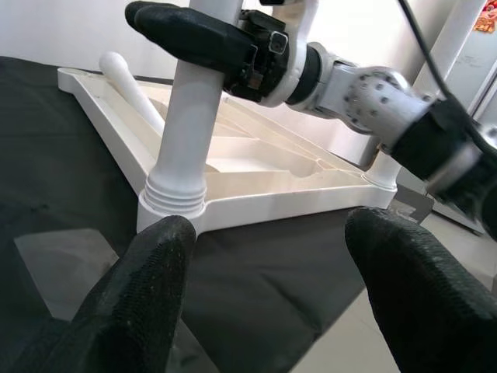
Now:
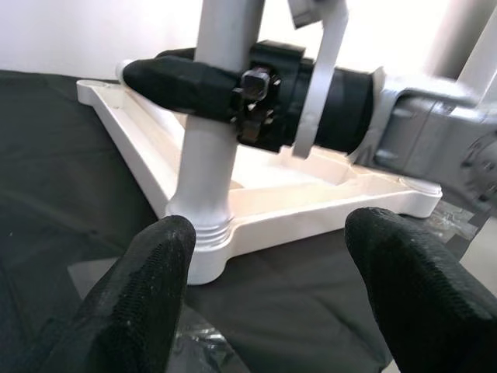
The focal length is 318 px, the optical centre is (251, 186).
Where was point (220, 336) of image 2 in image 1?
hidden
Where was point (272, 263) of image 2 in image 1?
[230, 244]
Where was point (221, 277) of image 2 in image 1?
hidden
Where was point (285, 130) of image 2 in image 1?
moved
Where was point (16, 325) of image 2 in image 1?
out of view
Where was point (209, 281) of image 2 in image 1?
hidden
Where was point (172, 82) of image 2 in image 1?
moved
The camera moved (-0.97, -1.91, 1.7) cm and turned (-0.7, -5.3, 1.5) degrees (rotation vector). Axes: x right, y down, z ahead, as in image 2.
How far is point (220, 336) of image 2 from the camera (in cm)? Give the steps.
Same point in image 1: hidden, so can't triangulate
Depth by eye ≈ 21.2 cm
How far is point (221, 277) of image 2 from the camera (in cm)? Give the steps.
Same point in image 1: hidden, so can't triangulate
Depth by eye ≈ 26.0 cm
